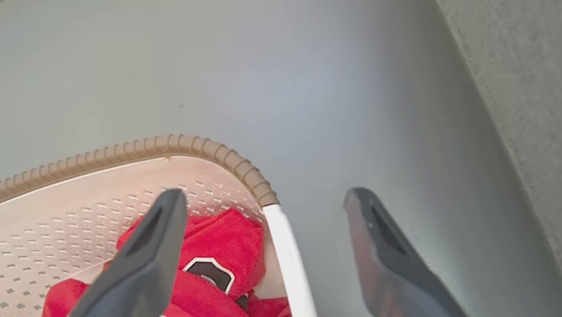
So is the surface at [430, 203] further from the camera than 0.54 m, would you say? Return a boolean.
false

The surface at [441, 314] and the surface at [38, 274]: which one is nearer to the camera?
the surface at [441, 314]

Find the distance between the surface at [57, 304] and the camera. I need it in metres.
0.273 m

Along the viewing direction, how far away is the surface at [417, 314] (metres)?
0.073 m

i need the depth for the surface at [235, 277]
I need it in metres.
0.260 m

How far does the surface at [57, 304] sit from the surface at [441, 314] (metres)?
0.286 m

